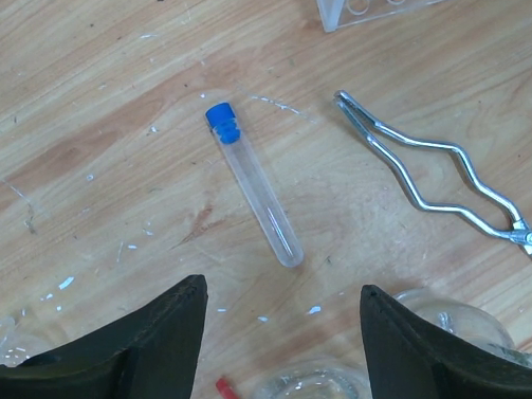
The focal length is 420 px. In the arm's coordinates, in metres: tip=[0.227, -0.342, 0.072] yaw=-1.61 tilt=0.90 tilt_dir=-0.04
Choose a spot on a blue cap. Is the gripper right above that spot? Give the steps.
Blue cap: at (221, 120)
Spot straight below the gripper: (282, 279)
Offset right in the picture: about -0.030 m
Offset up in the picture: about 0.075 m
Picture right, in the arm's axes = (cos(yaw), sin(yaw)) = (cos(-1.61), sin(-1.61)) = (-0.039, -0.999)
Picture up, in the arm's axes = (-sin(yaw), cos(yaw)) = (0.999, -0.039)
Move = offset right * picture right + offset up * picture up = -0.030 * (-0.039, -0.999) + 0.075 * (0.999, -0.039) = (0.076, 0.027) m
New position = tip + move = (0.227, -0.342) + (0.076, 0.027) = (0.303, -0.315) m
Length of the move = sqrt(0.076^2 + 0.027^2) = 0.081 m
Lined up (within 0.02 m)? 0.081 >= 0.02, so no
